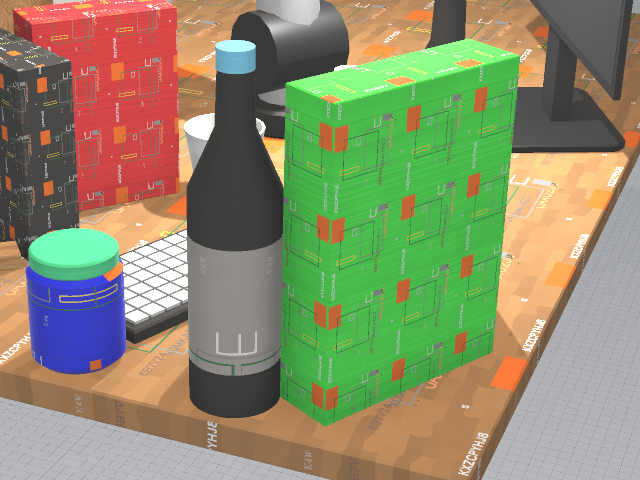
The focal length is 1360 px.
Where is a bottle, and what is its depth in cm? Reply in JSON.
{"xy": [234, 252], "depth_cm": 104.2}
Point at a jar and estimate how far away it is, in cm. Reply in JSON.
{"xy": [76, 301], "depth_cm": 112.5}
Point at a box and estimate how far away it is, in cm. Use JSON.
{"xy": [117, 93], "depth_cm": 143.2}
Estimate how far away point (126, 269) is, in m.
1.305
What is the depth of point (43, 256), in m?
1.128
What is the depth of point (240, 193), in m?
1.027
